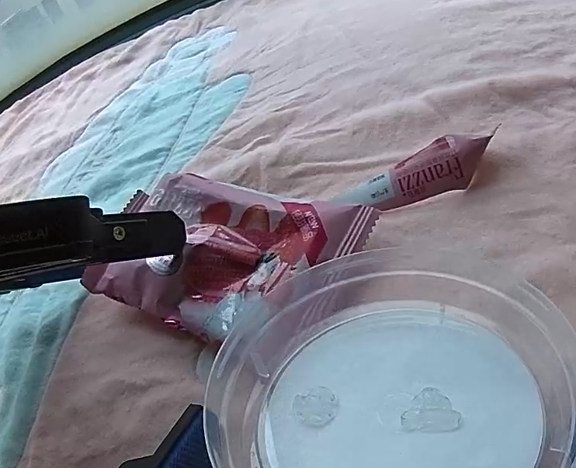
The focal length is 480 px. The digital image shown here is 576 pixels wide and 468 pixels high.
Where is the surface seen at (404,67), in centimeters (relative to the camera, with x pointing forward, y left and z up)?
(27.7, -6.8, 10.4)

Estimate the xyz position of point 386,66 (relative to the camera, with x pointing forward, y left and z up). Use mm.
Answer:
(284, -58, 106)

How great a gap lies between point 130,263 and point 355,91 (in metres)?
0.161

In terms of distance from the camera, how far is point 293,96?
0.298 metres

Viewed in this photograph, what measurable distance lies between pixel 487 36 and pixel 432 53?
0.131ft

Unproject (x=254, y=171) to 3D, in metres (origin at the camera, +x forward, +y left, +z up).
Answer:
(0.254, 0.018, 0.033)

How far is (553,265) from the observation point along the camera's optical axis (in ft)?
0.505

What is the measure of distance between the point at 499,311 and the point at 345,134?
0.505ft

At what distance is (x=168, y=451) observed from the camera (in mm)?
93

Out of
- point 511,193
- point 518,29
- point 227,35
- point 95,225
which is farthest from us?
point 227,35

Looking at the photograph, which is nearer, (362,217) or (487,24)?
(362,217)

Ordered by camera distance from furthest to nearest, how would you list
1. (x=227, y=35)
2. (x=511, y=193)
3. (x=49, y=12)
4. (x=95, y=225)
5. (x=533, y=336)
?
(x=49, y=12)
(x=227, y=35)
(x=511, y=193)
(x=95, y=225)
(x=533, y=336)

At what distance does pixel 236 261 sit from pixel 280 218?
26 millimetres

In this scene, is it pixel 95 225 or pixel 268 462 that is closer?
pixel 268 462

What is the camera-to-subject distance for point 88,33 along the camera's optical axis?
0.595 m

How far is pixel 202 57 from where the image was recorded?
411 mm

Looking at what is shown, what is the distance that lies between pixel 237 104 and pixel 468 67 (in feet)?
0.506

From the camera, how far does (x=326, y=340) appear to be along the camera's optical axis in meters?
0.126

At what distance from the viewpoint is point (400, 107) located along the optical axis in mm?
248

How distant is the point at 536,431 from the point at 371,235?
0.116m

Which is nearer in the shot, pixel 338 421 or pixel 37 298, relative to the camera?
pixel 338 421

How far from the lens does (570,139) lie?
0.621ft

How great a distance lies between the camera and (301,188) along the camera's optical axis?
234 mm
